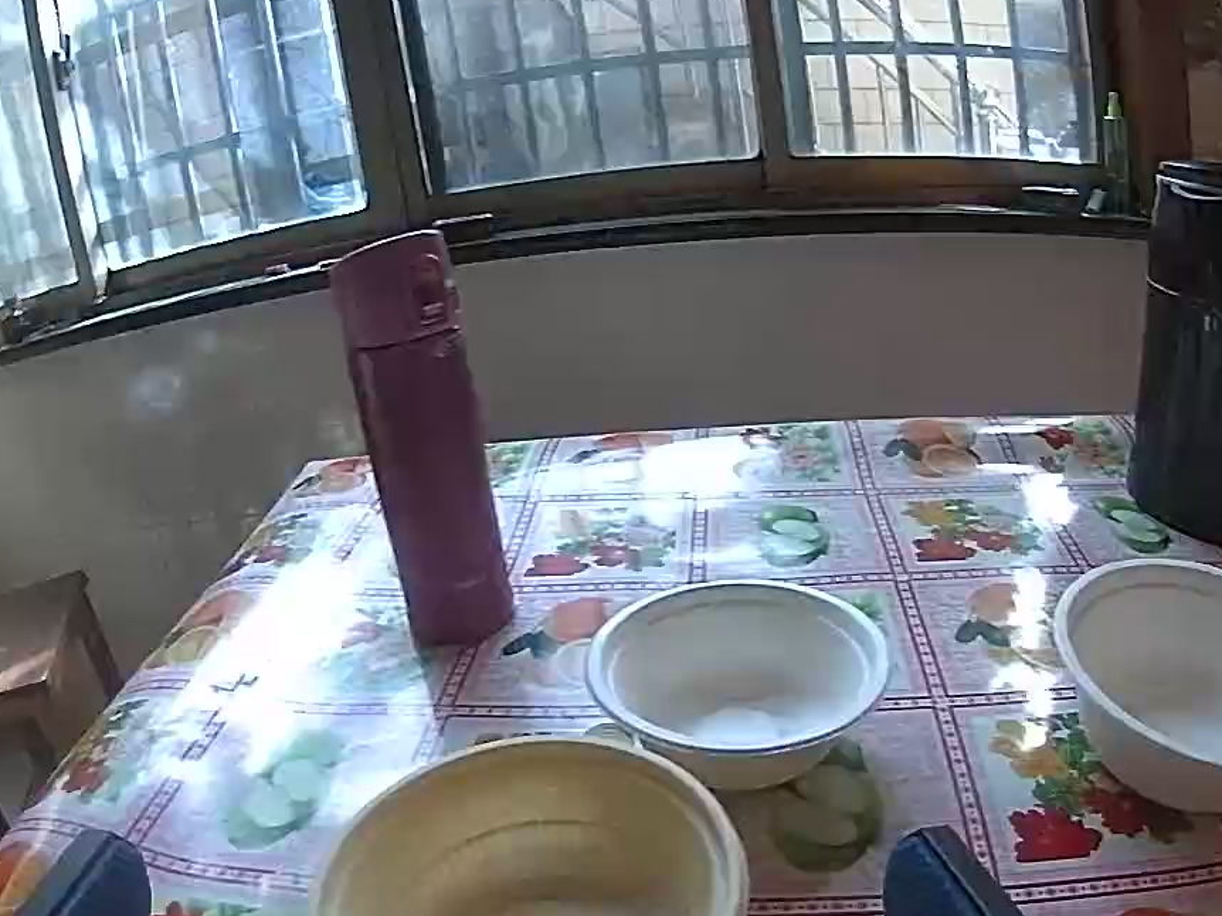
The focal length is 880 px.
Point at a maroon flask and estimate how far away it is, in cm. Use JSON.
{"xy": [396, 287], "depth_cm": 40.0}
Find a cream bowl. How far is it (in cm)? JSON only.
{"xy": [1214, 696], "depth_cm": 32.2}
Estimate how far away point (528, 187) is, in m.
1.338
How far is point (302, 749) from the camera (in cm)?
42.9
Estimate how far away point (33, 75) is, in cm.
128.3
